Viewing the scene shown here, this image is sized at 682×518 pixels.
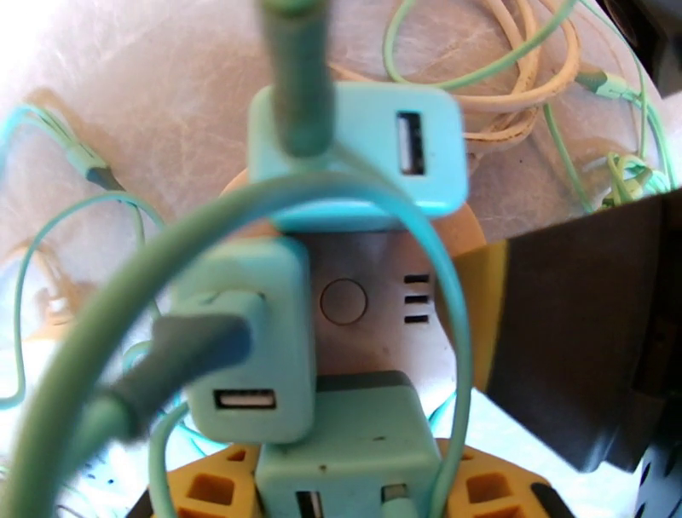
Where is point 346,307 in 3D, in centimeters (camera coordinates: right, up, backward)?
(0.1, -1.0, -10.8)

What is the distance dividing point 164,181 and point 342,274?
0.086 meters

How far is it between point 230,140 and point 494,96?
107 millimetres

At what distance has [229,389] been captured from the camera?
66 mm

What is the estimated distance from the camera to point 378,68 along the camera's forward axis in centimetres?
12.6

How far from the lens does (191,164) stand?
0.424 ft

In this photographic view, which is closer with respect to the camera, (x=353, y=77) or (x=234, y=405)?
(x=234, y=405)

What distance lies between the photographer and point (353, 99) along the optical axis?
65 millimetres

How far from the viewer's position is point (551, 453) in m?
0.158

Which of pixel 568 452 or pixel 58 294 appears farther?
pixel 58 294

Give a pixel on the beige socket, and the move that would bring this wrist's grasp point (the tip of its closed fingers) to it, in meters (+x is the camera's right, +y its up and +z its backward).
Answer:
(367, 275), offset (0.005, 0.048, -0.017)

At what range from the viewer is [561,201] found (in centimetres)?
13.7

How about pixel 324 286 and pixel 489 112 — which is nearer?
pixel 324 286

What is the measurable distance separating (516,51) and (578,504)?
11.35 inches

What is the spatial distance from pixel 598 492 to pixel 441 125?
27.9cm

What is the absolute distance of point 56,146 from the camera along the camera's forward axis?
0.123m

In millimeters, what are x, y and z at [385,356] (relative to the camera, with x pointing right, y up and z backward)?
(13, -26, -111)

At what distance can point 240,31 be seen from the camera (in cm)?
12.0
